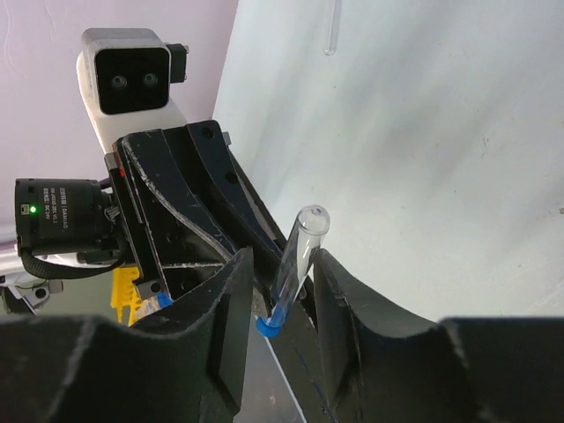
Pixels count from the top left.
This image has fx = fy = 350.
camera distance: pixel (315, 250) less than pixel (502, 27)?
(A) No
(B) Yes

B

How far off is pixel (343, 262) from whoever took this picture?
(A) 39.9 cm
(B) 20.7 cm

A

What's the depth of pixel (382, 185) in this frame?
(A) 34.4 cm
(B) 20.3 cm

A

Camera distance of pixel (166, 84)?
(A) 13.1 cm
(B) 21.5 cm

B

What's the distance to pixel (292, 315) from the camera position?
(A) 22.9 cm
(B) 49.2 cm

B

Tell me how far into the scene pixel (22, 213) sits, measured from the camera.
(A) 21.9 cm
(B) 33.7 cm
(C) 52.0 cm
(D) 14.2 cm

A

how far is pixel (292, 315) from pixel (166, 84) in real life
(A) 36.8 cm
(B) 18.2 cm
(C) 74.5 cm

A

